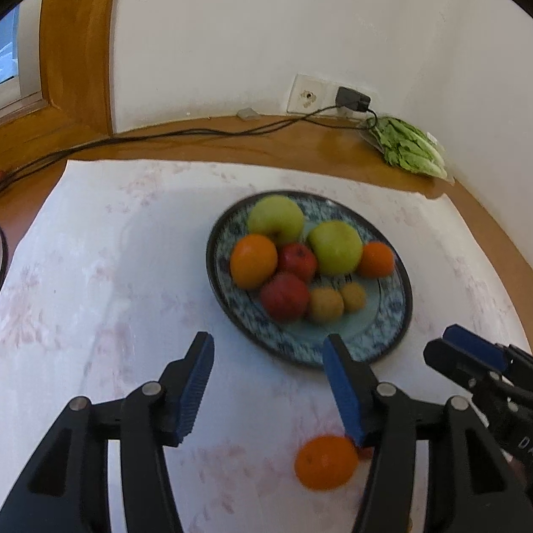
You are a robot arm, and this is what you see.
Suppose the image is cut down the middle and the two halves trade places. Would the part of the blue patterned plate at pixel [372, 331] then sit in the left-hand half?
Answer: yes
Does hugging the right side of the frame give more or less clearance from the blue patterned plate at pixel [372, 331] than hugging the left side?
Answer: less
